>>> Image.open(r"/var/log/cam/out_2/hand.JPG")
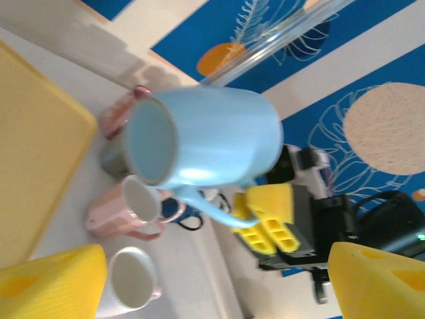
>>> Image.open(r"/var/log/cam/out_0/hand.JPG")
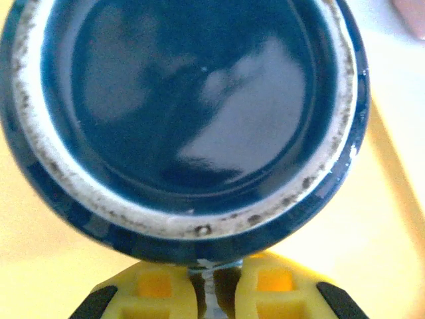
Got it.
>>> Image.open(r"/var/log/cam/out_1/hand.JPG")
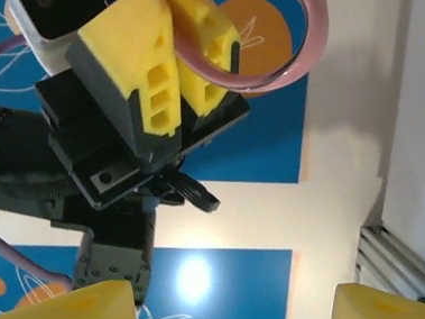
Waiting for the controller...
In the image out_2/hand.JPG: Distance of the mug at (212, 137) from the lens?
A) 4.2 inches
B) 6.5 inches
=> B) 6.5 inches
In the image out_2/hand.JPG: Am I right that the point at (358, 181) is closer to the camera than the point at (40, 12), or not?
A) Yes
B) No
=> B) No
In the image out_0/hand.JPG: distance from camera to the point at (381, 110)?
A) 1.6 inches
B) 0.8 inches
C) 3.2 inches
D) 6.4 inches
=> D) 6.4 inches
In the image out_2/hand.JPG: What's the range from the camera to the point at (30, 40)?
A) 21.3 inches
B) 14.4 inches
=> A) 21.3 inches
